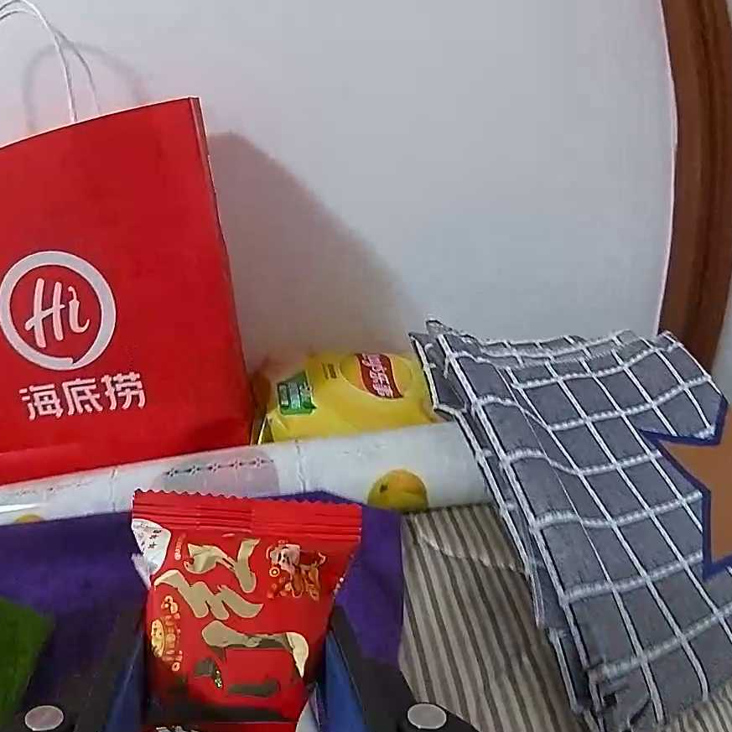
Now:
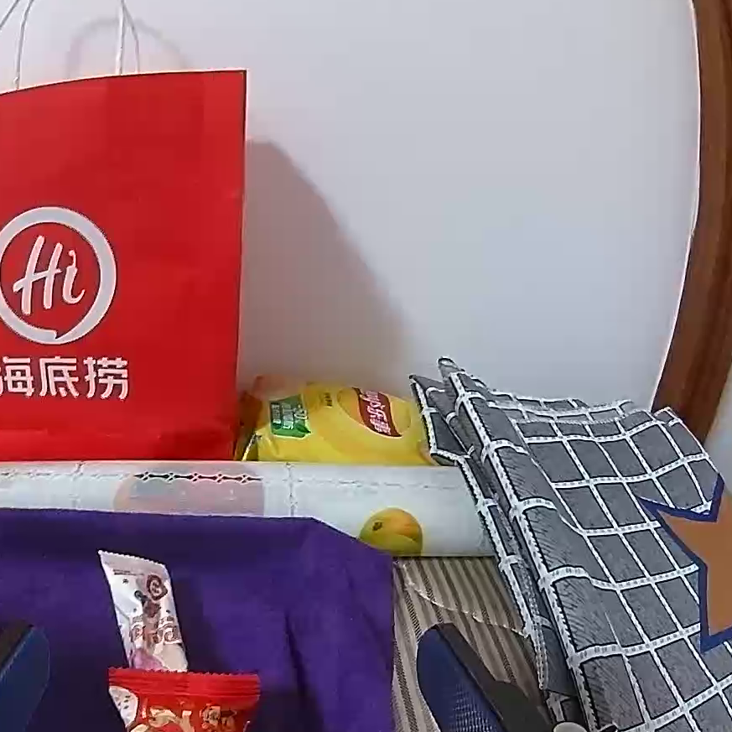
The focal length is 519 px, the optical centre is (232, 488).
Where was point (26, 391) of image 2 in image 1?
[56, 412]
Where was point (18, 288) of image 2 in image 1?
[30, 326]
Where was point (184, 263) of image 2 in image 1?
[172, 281]
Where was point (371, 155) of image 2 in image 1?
[335, 134]
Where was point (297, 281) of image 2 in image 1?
[286, 264]
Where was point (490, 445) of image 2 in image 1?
[476, 402]
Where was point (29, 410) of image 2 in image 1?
[61, 428]
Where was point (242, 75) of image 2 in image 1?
[193, 102]
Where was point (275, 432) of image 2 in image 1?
[284, 412]
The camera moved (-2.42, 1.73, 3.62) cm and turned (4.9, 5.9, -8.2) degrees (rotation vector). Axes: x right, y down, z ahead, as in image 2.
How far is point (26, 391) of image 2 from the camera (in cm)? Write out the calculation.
Same point in image 1: (56, 412)
Lens distortion: too large to triangulate
Depth by eye ≈ 31.4 cm
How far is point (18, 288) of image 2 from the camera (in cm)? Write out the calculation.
Same point in image 1: (30, 326)
Lens distortion: too large to triangulate
Depth by eye ≈ 27.5 cm
